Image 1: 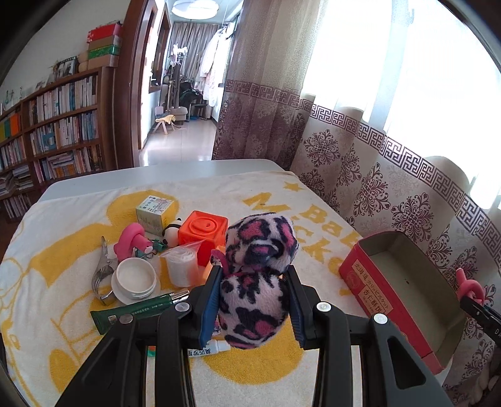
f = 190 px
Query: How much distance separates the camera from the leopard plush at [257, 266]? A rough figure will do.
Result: 4 in
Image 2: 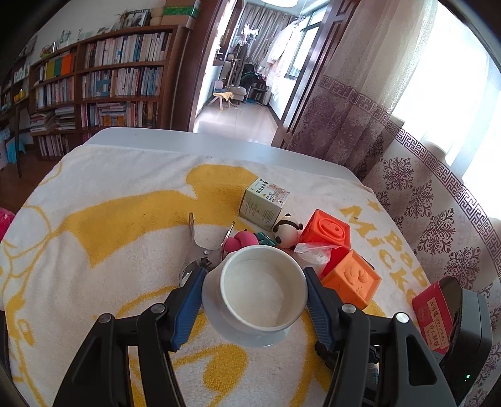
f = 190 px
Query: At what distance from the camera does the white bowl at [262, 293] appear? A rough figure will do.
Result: 4 in
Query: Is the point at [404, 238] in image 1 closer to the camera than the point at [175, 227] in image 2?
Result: Nope
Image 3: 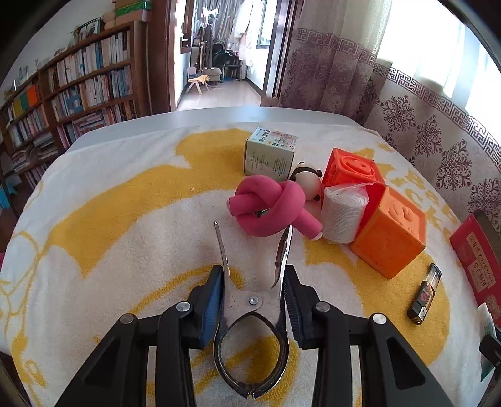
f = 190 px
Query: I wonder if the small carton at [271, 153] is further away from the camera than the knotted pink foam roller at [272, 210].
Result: Yep
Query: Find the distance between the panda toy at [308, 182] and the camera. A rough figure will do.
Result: 7 in
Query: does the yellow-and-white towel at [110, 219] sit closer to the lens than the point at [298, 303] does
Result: Nope
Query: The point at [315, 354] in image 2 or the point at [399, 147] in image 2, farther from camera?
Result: The point at [399, 147] in image 2
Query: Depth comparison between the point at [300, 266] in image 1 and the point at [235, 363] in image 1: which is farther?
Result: The point at [300, 266] in image 1
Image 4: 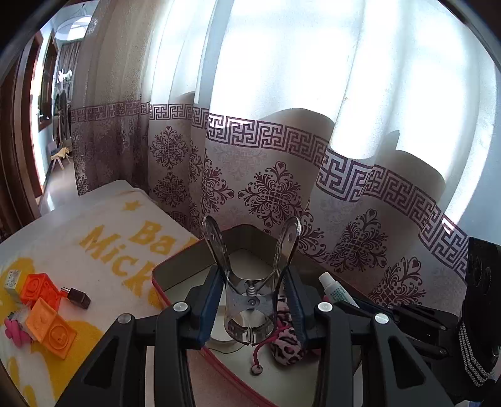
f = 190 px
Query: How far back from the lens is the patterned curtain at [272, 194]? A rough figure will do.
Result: 15 in
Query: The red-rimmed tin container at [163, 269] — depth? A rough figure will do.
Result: 9 in
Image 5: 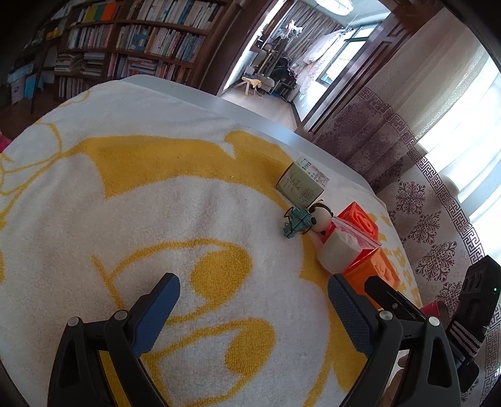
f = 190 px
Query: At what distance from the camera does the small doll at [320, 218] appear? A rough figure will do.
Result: 9 in
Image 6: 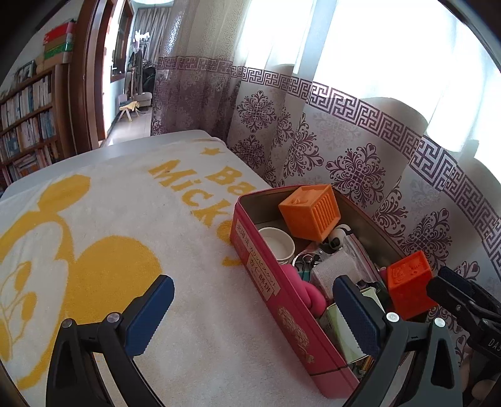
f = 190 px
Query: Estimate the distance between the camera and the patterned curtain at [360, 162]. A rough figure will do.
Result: 13 in
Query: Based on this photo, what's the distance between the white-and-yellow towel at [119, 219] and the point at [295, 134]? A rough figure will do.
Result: 14 in
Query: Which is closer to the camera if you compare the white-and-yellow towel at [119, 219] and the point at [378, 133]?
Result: The white-and-yellow towel at [119, 219]
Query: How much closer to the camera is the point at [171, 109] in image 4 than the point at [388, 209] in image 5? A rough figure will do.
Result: 5 in
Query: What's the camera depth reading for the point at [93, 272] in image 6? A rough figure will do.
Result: 7 in
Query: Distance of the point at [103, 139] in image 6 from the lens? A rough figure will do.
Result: 71 in
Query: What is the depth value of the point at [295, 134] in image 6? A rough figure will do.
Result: 14 in
